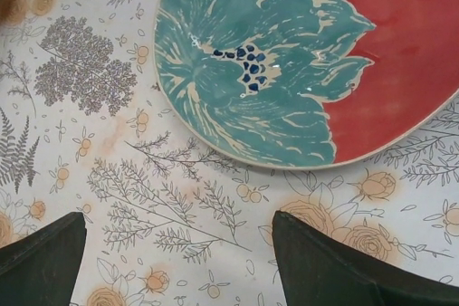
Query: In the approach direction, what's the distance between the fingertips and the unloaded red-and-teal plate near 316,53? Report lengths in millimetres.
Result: About 134 millimetres.
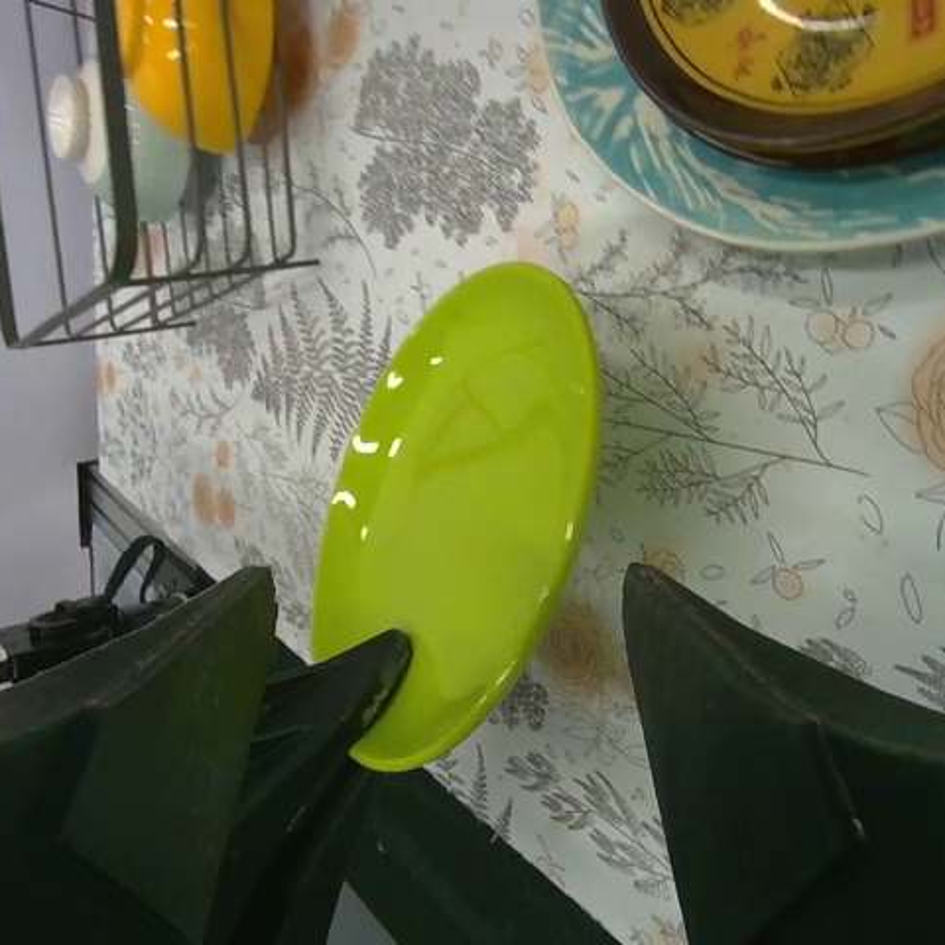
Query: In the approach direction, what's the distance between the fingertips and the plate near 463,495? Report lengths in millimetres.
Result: About 74 millimetres.
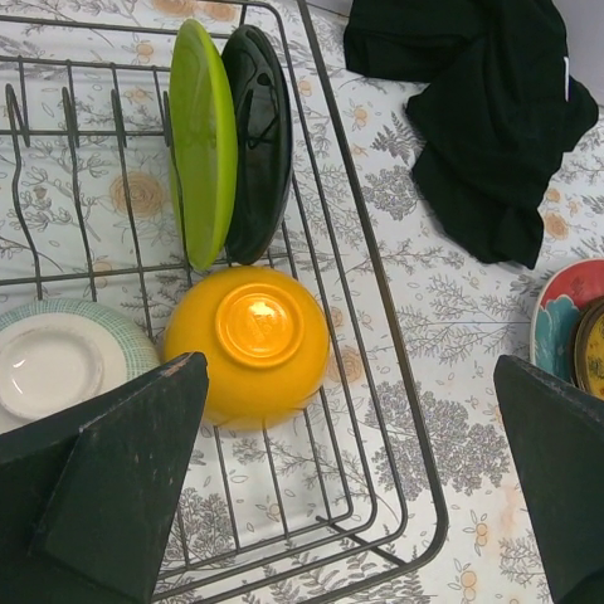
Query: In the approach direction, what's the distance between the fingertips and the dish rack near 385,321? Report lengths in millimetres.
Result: About 170 millimetres.
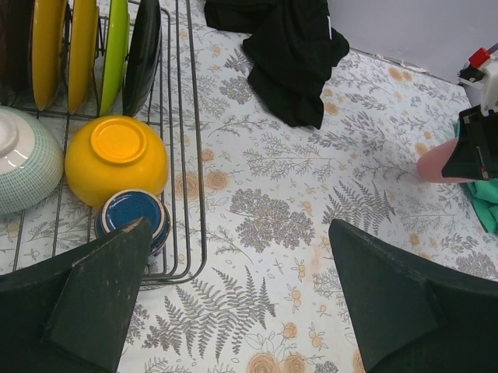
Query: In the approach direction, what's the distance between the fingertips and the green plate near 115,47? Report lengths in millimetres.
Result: About 203 millimetres.
